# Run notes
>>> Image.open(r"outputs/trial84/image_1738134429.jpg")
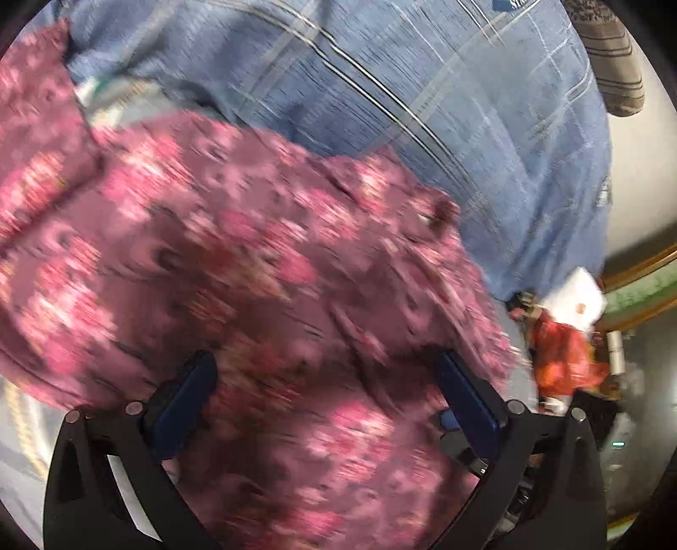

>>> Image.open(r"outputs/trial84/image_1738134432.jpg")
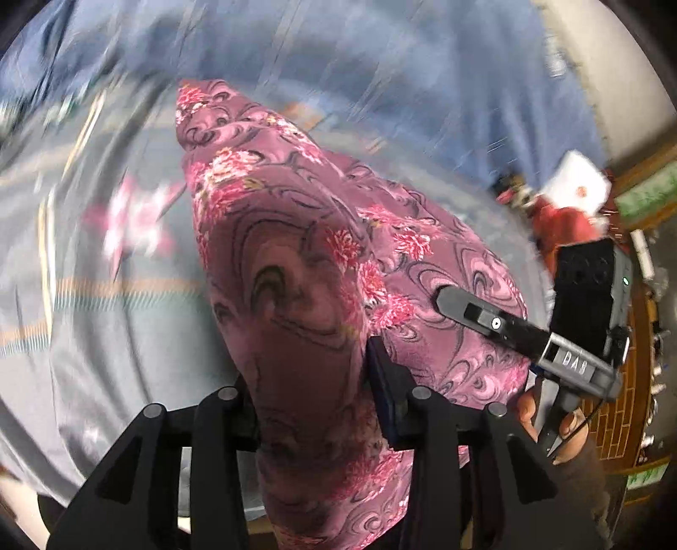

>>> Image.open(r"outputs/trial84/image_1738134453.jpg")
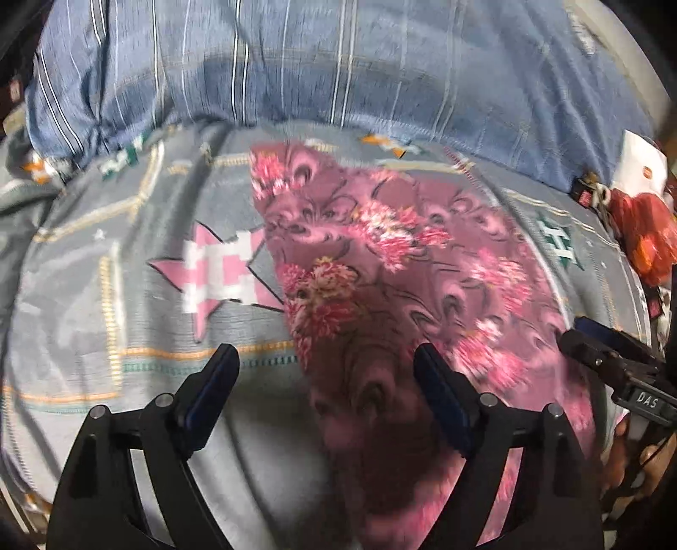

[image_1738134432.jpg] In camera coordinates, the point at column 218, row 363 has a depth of 17.8 centimetres.
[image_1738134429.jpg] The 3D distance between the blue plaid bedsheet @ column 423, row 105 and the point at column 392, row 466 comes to 32.6 centimetres.
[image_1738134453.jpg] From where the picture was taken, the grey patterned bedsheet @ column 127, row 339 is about 12.3 centimetres away.
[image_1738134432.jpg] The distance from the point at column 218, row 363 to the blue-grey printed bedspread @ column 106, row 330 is 9.5 centimetres.
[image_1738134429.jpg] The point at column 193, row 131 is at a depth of 15.2 centimetres.
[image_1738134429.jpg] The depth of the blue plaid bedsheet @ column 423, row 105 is 20.8 centimetres.
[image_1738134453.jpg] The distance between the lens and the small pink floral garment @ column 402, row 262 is 14.4 centimetres.
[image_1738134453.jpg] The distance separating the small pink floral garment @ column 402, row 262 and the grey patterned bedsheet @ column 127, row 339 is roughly 17.3 centimetres.
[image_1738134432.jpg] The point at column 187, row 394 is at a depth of 16.0 centimetres.
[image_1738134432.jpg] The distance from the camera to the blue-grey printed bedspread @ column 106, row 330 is 14.0 centimetres.
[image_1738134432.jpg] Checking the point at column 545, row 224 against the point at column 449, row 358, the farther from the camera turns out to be the point at column 545, row 224.
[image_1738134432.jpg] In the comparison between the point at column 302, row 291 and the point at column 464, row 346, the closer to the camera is the point at column 302, row 291.
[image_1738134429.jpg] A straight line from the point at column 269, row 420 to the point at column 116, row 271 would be 11.3 centimetres long.
